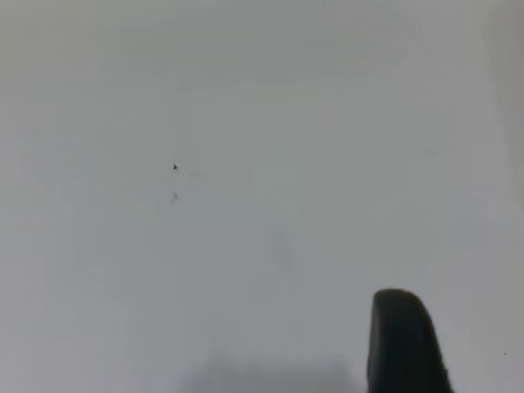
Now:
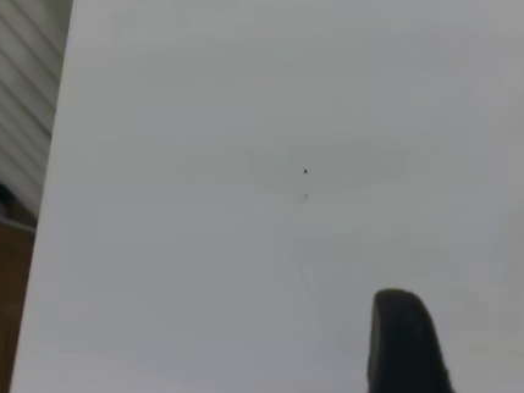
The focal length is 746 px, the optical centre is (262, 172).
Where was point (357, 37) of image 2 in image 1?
[236, 6]
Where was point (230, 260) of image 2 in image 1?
[77, 279]
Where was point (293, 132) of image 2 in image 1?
[157, 123]
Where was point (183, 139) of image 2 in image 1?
[25, 126]
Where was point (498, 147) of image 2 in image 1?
[386, 150]
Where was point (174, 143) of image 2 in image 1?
[13, 130]
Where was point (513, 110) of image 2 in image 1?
[404, 107]
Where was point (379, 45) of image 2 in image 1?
[260, 18]
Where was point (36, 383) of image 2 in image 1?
out of view
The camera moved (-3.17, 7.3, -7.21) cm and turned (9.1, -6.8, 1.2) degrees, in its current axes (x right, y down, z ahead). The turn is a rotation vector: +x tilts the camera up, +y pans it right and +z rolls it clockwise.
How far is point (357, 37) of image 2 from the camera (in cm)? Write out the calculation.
Match in image 1: (236, 6)
Lens distortion: small
With the camera's turn undone = (236, 6) rotated by (-9.1, 6.8, -1.2) degrees = (322, 127)
Disparity in y = 127 - 37 = 90 px
Pixels from centre = 127 - 172 = -45 px
Depth = (focal length * move down - pixels from centre * move ahead) / disparity = (746 * 7.3 - (-45) * (-7.21)) / 90 = (5445.8 - 324.45) / 90 = 5121.35 / 90 = 56.9 cm
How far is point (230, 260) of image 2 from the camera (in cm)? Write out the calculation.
Match in image 1: (77, 279)
Lens distortion: small
With the camera's turn undone = (77, 279) rotated by (-9.1, 6.8, -1.2) degrees = (167, 403)
Disparity in y = 403 - 260 = 143 px
Pixels from centre = 403 - 172 = 231 px
Depth = (focal length * move down - pixels from centre * move ahead) / disparity = (746 * 7.3 - 231 * (-7.21)) / 143 = (5445.8 - (-1665.51)) / 143 = 7111.31 / 143 = 49.7 cm
